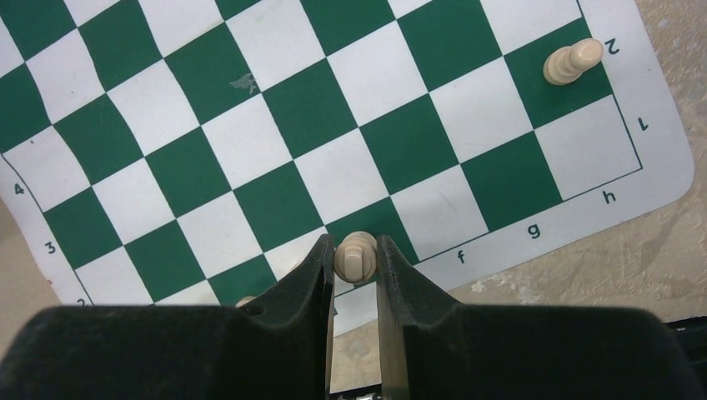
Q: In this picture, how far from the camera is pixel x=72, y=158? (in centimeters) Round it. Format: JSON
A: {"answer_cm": 20}
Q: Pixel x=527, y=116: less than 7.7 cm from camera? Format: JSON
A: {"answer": false}
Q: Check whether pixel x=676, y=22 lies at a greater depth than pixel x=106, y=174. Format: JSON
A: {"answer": false}
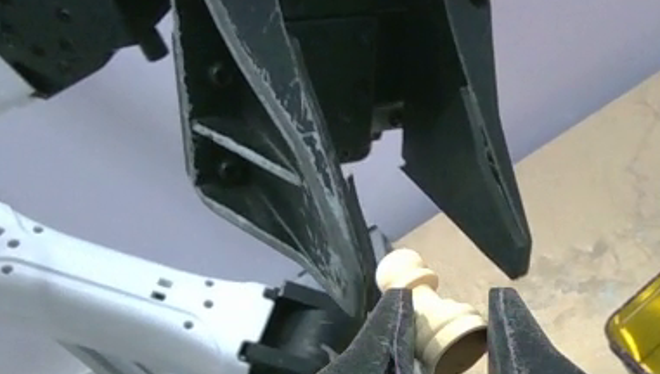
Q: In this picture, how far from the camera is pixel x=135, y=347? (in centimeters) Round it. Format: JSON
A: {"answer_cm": 48}
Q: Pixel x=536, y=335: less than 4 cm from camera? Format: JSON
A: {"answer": false}
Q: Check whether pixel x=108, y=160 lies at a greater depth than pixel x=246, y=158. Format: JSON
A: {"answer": true}
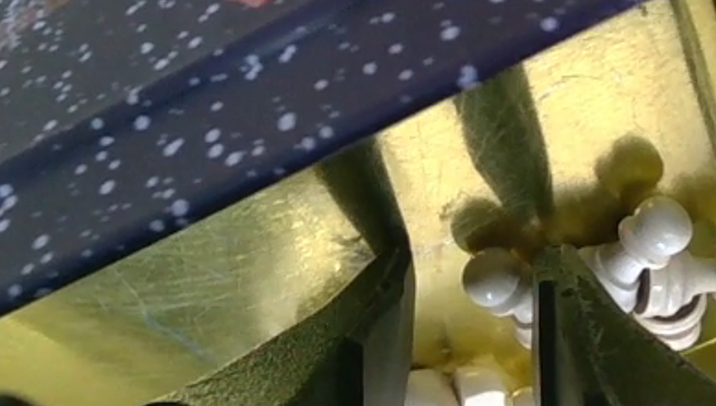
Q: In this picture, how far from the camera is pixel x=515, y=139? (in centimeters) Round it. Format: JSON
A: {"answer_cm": 13}
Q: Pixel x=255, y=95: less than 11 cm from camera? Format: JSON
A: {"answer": true}
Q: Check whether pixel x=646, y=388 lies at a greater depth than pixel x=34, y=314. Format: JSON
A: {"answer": false}
